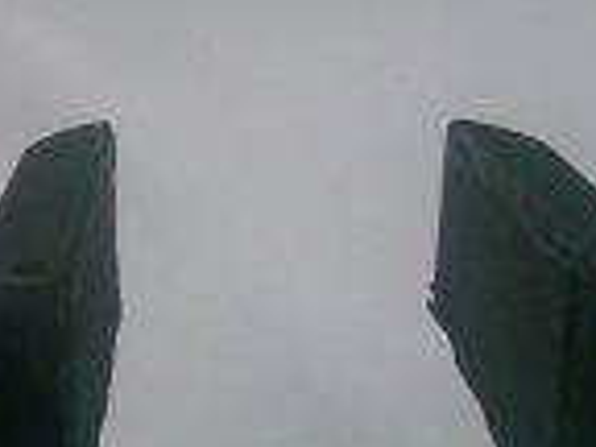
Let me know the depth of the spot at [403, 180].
311 millimeters
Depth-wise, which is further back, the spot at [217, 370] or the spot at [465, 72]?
the spot at [465, 72]
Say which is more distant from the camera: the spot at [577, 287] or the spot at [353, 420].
the spot at [353, 420]
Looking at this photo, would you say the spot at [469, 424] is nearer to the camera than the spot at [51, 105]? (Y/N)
Y
